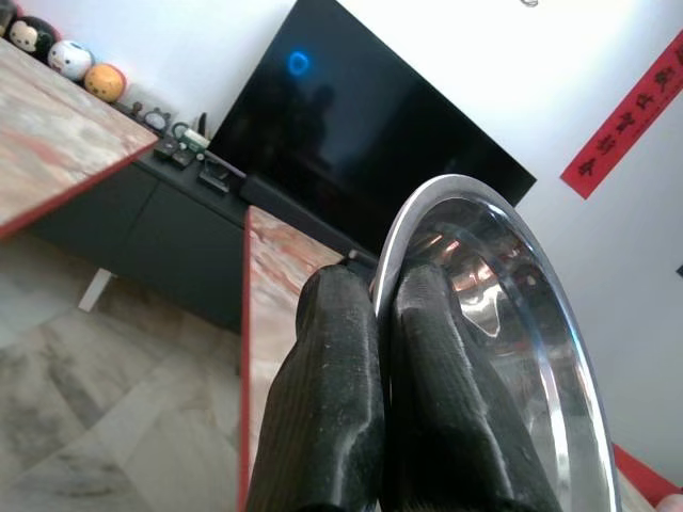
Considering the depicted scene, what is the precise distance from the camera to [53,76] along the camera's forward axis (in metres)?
0.81

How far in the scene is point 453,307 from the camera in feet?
0.26

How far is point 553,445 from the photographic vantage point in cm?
18.1

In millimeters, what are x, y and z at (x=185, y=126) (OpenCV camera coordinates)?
(-523, -417, 1432)

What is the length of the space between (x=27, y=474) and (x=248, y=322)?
0.79 m

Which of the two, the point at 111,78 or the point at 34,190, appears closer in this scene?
the point at 34,190

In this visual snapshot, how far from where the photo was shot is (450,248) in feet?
0.56

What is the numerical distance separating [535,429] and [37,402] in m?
1.22

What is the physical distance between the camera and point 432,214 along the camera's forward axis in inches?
5.46

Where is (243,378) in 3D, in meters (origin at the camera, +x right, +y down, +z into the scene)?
(-0.096, 0.123, 0.417)

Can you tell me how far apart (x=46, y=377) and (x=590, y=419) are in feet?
4.27

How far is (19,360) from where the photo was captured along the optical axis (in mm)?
1108

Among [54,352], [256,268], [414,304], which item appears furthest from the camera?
[54,352]

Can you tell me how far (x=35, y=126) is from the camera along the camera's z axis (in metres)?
0.59

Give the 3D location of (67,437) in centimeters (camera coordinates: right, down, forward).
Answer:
(-64.8, 44.2, 101.0)

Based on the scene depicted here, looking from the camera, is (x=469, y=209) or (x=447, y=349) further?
(x=469, y=209)

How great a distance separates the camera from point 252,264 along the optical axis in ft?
2.07

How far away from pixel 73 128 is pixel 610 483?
769mm

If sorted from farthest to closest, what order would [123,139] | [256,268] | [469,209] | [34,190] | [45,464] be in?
[45,464]
[123,139]
[256,268]
[34,190]
[469,209]

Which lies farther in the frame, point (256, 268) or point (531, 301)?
point (256, 268)

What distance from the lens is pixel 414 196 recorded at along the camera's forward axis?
0.11 meters

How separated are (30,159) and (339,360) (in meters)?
0.59

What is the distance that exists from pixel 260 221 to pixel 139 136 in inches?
11.10
